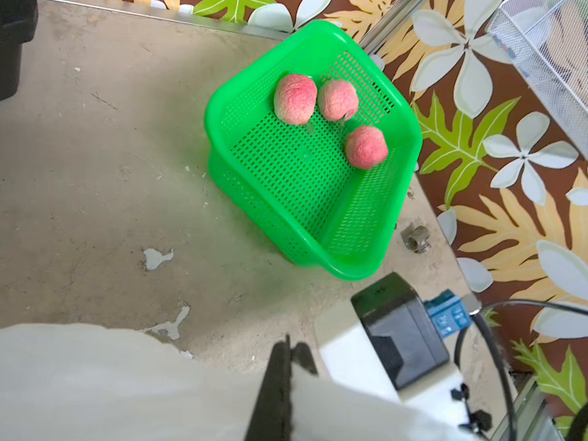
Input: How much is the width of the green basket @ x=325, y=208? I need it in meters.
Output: 0.264 m
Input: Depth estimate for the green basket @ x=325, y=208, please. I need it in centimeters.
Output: 52.1 cm
